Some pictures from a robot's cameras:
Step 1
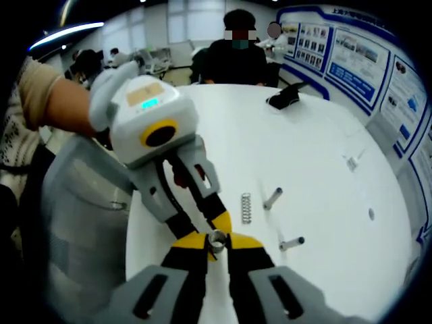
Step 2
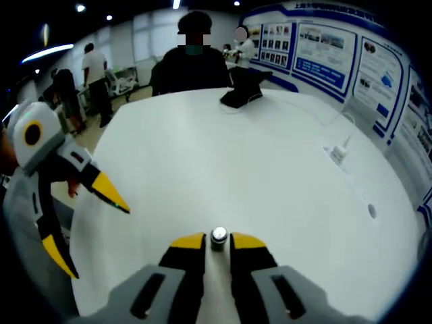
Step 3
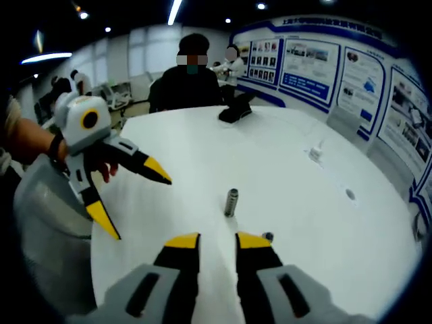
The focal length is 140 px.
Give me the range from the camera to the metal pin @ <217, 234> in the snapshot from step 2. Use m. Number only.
0.107
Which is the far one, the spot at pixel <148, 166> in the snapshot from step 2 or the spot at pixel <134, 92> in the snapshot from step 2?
spot at pixel <134, 92> in the snapshot from step 2
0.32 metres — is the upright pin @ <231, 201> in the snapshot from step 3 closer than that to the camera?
yes
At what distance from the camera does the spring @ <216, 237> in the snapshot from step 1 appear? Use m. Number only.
0.127
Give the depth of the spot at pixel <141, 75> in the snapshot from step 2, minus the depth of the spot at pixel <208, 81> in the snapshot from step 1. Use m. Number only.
2.245
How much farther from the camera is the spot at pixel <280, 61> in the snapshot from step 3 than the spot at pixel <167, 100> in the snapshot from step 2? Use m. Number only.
1.539
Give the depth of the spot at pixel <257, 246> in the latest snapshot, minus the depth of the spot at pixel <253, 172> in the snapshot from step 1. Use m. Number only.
-0.200
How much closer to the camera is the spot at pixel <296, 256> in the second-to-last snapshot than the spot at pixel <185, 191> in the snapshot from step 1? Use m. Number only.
0.116
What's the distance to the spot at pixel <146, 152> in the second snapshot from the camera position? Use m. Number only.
0.261
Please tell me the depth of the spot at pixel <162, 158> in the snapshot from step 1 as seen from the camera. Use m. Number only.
0.138
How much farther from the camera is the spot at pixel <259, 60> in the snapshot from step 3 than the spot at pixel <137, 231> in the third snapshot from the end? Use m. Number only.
2.289
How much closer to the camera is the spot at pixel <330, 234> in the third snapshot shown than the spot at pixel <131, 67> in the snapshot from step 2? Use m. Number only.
2.591
